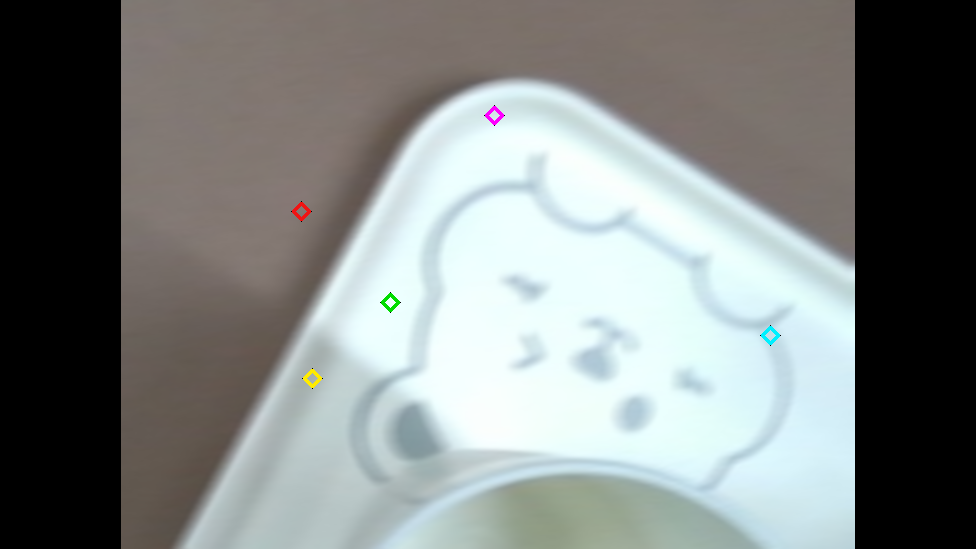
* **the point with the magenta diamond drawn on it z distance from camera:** 24.0 cm
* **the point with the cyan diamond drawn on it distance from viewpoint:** 26.2 cm
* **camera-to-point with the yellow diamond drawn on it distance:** 23.1 cm
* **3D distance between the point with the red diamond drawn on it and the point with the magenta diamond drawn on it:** 5.2 cm
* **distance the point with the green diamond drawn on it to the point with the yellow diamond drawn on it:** 2.6 cm
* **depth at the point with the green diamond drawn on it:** 23.6 cm
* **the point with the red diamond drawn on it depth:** 23.5 cm
